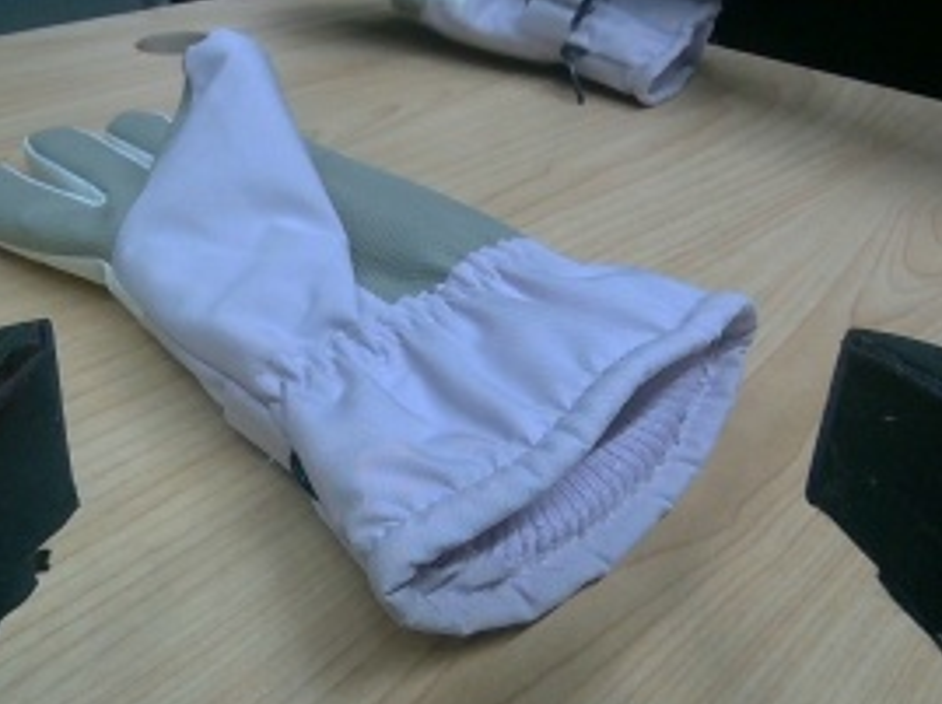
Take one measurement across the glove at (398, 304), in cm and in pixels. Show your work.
Actual size ≈ 16.4 cm
Edges: (182, 110), (646, 526)
Size in the image = √((646 − 182)² + (526 − 110)²) = 623 px
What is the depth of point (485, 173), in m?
0.308
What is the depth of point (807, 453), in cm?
18.2
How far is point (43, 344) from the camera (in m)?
0.084
